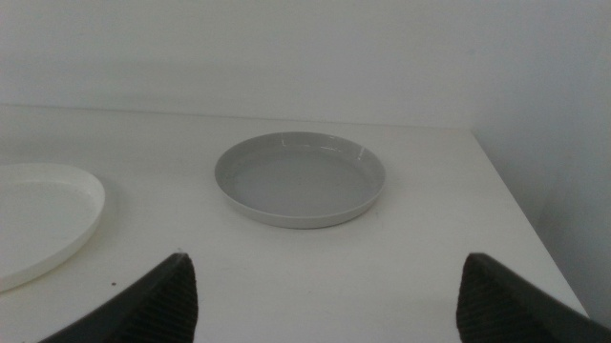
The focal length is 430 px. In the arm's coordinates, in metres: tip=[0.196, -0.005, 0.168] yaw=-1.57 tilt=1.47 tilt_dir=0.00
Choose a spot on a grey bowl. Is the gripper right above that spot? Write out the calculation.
Grey bowl: pixel (301, 176)
Going straight down, the gripper lands: below the image
Offset right in the image ≈ -0.007 m
Offset up in the image ≈ 0.340 m
Image right, in the arm's axes = (cos(yaw), sin(yaw)) = (cos(-1.57), sin(-1.57)) = (0.001, -1.000)
Image up, in the arm's axes = (-sin(yaw), cos(yaw)) = (1.000, 0.001)
Move = offset right × image right + offset up × image up = -0.007 × (0.001, -1.000) + 0.340 × (1.000, 0.001) = (0.340, 0.007) m
Target = tip + move = (0.196, -0.005) + (0.340, 0.007) = (0.536, 0.002) m
Length of the move = √(0.340² + 0.007²) = 0.340 m
Lined up (within 0.02 m)? 0.340 ≥ 0.02, so no
